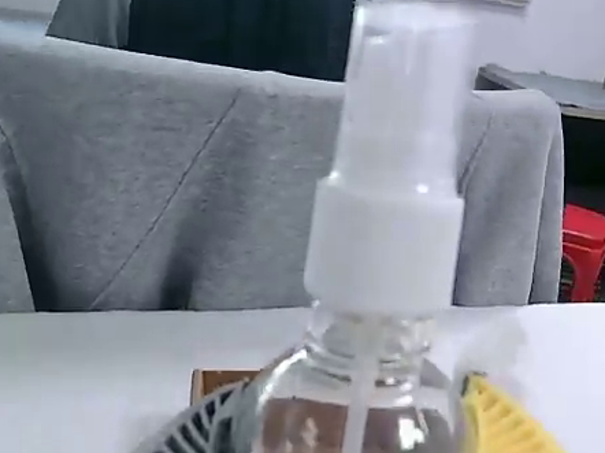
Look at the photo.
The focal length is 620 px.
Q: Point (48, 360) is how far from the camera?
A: I'd estimate 439 mm.
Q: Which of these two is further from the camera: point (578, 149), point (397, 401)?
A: The farther one is point (578, 149).
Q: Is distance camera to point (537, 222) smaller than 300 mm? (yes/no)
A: No.
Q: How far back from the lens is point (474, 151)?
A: Approximately 503 mm.
